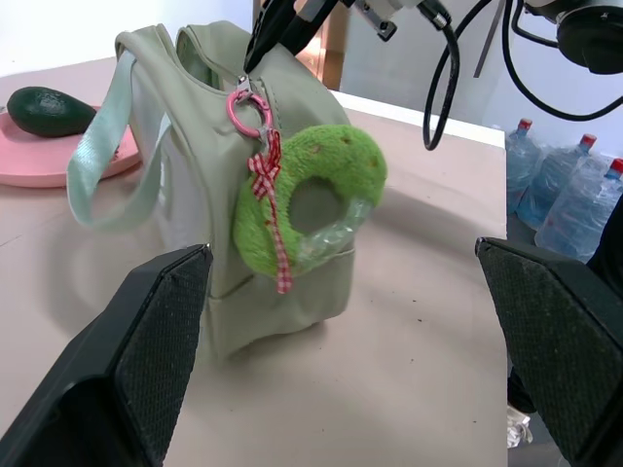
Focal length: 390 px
Looking at this photo, what's the depth of the green pouch near (195, 195) in inches? Roughly is fine. Tell me briefly.
About 7 inches.
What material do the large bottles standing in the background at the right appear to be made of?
Clear plastic
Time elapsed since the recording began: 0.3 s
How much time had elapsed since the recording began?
The elapsed time since the recording began was 0.3 s.
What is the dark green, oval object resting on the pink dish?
An avocado
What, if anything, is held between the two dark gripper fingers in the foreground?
The two foreground gripper fingers are open and do not appear to be holding anything.
